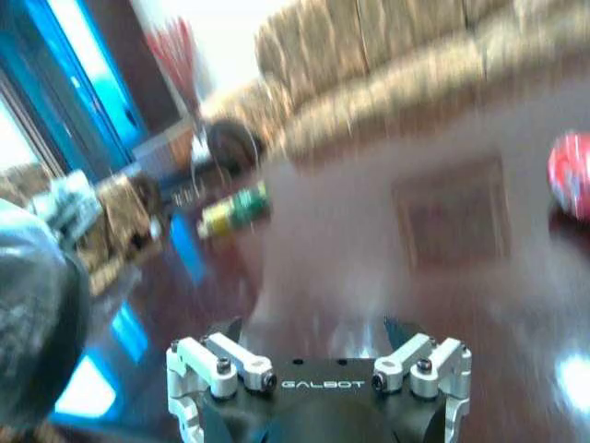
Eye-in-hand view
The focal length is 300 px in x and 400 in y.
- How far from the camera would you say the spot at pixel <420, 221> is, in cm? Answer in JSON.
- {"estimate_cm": 51}
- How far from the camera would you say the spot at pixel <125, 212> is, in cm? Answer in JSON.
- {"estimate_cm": 150}
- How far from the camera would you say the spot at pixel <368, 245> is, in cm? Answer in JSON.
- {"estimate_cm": 52}
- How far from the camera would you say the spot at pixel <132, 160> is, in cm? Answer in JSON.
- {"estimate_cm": 296}
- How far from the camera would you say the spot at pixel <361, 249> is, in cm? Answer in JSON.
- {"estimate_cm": 52}
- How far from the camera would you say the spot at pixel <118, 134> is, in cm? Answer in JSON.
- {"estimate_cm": 287}
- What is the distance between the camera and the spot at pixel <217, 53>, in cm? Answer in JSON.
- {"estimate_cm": 257}
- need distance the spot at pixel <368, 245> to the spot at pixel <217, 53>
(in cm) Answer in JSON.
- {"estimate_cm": 249}
